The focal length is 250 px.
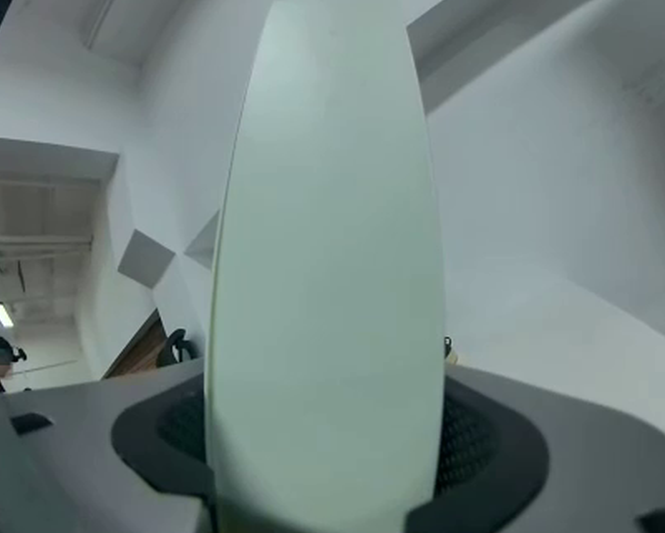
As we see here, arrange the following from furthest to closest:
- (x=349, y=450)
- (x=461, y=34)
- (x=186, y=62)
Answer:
(x=186, y=62) > (x=461, y=34) > (x=349, y=450)

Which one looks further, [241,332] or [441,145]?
[441,145]

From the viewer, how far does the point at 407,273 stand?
0.242ft

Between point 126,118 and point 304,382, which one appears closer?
point 304,382

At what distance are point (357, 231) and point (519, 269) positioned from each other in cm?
66.5

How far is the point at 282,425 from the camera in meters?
0.069

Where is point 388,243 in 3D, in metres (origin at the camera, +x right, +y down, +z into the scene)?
(0.017, -0.007, 0.075)

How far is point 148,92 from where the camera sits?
1.114 meters

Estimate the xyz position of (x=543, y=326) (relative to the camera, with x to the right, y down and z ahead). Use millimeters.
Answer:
(525, 164, 521)

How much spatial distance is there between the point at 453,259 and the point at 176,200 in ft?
3.568

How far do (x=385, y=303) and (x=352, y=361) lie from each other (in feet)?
0.064

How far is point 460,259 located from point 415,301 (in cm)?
63.2

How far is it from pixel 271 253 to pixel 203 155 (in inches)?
38.86

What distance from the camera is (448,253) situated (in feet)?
2.085

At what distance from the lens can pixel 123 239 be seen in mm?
961

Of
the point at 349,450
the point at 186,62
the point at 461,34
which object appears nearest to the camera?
the point at 349,450

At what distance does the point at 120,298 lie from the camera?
5.612ft

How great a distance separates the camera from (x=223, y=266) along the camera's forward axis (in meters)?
0.073

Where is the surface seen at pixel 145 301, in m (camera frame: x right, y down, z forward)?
(-1.210, 0.255, 1.408)

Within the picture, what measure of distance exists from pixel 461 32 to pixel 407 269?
33.84 inches

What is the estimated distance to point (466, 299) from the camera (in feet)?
2.053

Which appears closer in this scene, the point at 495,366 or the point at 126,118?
the point at 495,366

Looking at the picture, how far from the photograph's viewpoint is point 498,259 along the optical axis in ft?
1.885
